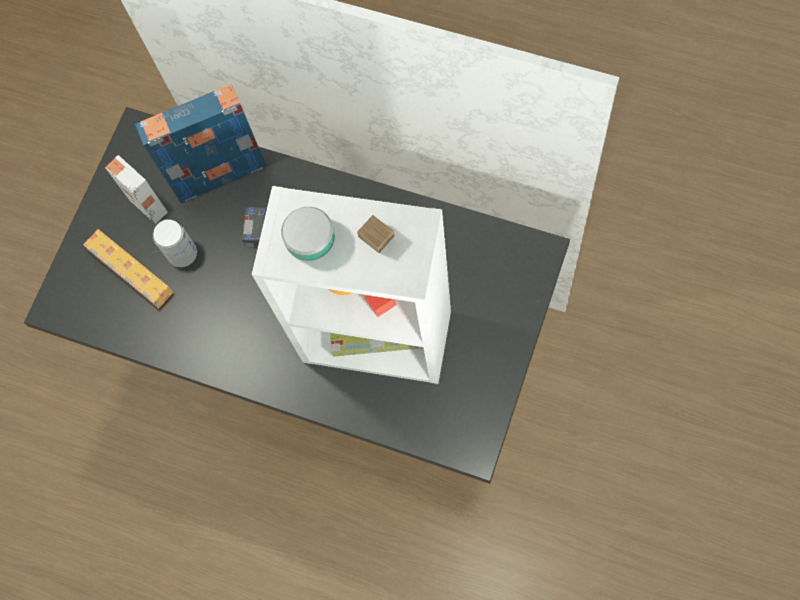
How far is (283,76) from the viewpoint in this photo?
2.47m

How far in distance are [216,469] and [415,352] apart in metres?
1.15

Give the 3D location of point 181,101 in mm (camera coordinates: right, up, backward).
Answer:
(-555, 504, -2805)

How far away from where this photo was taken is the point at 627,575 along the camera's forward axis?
3039 millimetres

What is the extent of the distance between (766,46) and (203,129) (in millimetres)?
2091

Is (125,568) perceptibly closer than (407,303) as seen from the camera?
No

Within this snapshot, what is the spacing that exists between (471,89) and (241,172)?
1.832ft

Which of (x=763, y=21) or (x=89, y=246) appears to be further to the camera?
(x=763, y=21)

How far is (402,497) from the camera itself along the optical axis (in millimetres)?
3152

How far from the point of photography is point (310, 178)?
2451 millimetres

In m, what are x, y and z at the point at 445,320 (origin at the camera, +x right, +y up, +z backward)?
(0.092, -0.041, -2.227)

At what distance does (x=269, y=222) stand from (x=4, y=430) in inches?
72.06

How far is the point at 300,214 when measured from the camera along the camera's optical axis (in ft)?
5.89

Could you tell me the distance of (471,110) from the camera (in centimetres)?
230.8

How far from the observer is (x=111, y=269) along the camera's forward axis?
7.891 feet

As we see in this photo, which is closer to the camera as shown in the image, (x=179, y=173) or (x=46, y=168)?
(x=179, y=173)

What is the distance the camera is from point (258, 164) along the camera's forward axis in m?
2.44
